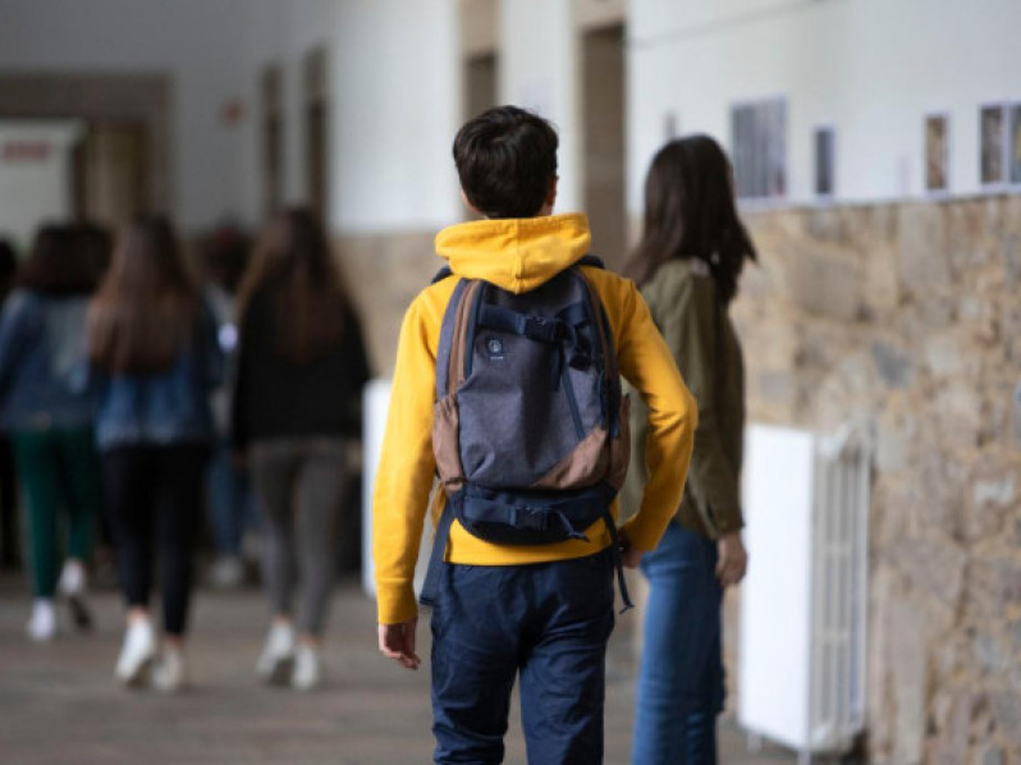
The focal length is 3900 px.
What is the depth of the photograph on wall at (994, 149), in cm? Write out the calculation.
Edges: (992, 104), (992, 184)
Real span ≈ 17.5 cm
Apparent span = 184 - 104 = 80 px
Distance = focal length × real span / apparent span = 3900 × 17.5 / 80 = 853.1 cm
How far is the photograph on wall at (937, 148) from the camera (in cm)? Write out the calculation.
Edges: (936, 114), (936, 191)
Real span ≈ 17.8 cm
Apparent span = 191 - 114 = 77 px
Distance = focal length × real span / apparent span = 3900 × 17.8 / 77 = 901.6 cm
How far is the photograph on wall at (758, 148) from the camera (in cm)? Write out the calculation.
Edges: (758, 100), (758, 198)
Real span ≈ 27.2 cm
Apparent span = 198 - 100 = 98 px
Distance = focal length × real span / apparent span = 3900 × 27.2 / 98 = 1082.4 cm
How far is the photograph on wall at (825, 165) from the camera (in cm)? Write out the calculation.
Edges: (824, 126), (824, 196)
Real span ≈ 18.3 cm
Apparent span = 196 - 126 = 70 px
Distance = focal length × real span / apparent span = 3900 × 18.3 / 70 = 1019.6 cm
